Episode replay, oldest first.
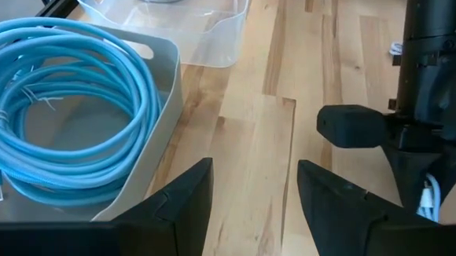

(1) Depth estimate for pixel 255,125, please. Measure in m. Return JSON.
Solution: {"value_m": 0.292}
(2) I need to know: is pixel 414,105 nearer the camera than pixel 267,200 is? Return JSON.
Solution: {"value": true}
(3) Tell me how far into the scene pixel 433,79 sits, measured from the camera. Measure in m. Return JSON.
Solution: {"value_m": 0.183}
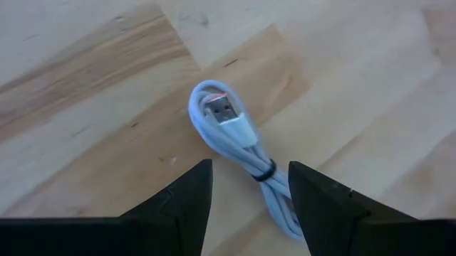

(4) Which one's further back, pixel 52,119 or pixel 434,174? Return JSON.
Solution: {"value": "pixel 434,174"}
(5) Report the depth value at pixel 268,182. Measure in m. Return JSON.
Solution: {"value_m": 0.128}
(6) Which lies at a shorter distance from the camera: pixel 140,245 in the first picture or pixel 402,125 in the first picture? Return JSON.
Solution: {"value": "pixel 140,245 in the first picture"}
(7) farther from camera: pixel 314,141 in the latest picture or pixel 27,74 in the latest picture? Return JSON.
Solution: {"value": "pixel 314,141 in the latest picture"}
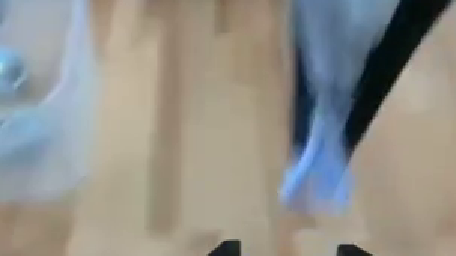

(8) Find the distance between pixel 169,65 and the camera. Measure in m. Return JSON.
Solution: {"value_m": 0.384}
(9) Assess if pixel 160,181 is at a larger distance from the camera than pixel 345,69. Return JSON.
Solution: {"value": true}
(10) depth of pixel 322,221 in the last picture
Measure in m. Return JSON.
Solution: {"value_m": 0.290}
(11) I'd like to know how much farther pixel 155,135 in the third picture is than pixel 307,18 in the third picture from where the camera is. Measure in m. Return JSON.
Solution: {"value_m": 0.210}
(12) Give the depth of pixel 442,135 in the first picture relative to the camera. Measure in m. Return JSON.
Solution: {"value_m": 0.189}
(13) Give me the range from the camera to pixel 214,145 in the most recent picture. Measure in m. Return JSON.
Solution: {"value_m": 0.331}
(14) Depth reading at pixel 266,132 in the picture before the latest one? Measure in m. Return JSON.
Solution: {"value_m": 0.132}
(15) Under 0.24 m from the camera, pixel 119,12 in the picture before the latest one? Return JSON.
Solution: {"value": true}
